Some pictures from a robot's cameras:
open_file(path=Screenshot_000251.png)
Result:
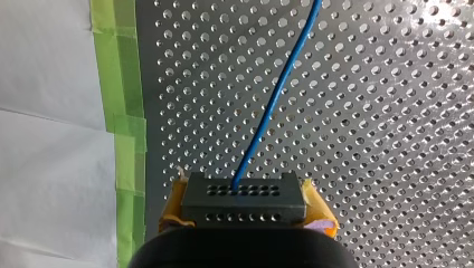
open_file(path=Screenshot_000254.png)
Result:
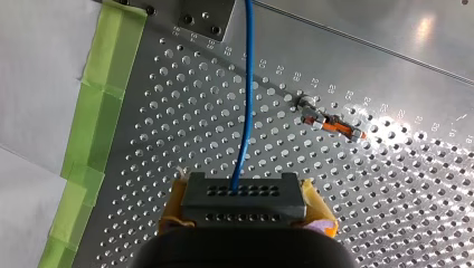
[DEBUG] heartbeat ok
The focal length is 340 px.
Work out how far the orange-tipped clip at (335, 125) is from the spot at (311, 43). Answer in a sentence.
Measured point to point, the orange-tipped clip at (335, 125) and the spot at (311, 43) are 171 millimeters apart.
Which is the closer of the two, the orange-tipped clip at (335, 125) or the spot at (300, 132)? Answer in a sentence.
When the orange-tipped clip at (335, 125) and the spot at (300, 132) are compared by distance to the camera, the closer is the orange-tipped clip at (335, 125).
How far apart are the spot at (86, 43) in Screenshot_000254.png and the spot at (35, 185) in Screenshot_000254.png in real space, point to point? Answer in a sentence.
The vector from the spot at (86, 43) in Screenshot_000254.png to the spot at (35, 185) in Screenshot_000254.png has a length of 187 millimeters.
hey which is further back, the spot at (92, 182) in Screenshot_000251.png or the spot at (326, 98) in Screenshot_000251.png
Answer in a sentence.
Ranking the spot at (92, 182) in Screenshot_000251.png and the spot at (326, 98) in Screenshot_000251.png by depth, the farther comes out as the spot at (92, 182) in Screenshot_000251.png.
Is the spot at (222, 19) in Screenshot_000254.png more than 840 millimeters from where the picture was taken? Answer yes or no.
no
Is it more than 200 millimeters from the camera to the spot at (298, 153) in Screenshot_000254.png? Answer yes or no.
yes
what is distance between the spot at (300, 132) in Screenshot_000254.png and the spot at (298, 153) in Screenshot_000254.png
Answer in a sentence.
The Euclidean distance from the spot at (300, 132) in Screenshot_000254.png to the spot at (298, 153) in Screenshot_000254.png measures 25 millimeters.
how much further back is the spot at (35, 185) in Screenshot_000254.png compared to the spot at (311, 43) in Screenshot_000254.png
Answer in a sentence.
Seen from the camera, the spot at (35, 185) in Screenshot_000254.png lies further off than the spot at (311, 43) in Screenshot_000254.png by about 58 millimeters.
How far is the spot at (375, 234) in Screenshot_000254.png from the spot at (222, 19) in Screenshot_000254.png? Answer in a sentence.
A straight line from the spot at (375, 234) in Screenshot_000254.png to the spot at (222, 19) in Screenshot_000254.png would be 301 millimeters long.
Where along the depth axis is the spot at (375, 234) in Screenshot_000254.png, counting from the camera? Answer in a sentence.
The depth at the spot at (375, 234) in Screenshot_000254.png is 399 millimeters.
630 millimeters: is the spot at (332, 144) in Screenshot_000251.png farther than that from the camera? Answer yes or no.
no
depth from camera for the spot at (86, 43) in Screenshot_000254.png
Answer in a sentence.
The depth of the spot at (86, 43) in Screenshot_000254.png is 374 millimeters.
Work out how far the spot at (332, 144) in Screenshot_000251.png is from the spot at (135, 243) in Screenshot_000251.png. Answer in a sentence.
The straight-line distance between the spot at (332, 144) in Screenshot_000251.png and the spot at (135, 243) in Screenshot_000251.png is 311 millimeters.
